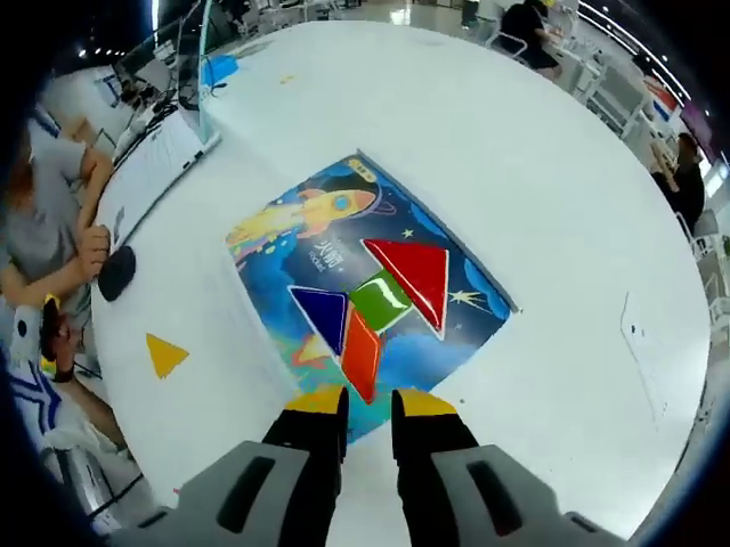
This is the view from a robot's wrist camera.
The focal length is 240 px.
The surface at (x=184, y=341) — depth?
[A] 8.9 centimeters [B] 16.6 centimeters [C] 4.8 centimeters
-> B
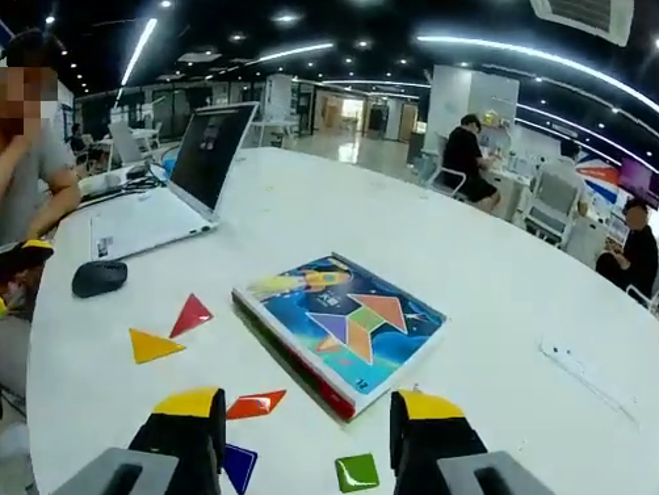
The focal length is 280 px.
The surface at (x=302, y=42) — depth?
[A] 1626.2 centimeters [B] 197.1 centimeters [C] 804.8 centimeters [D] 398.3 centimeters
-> D
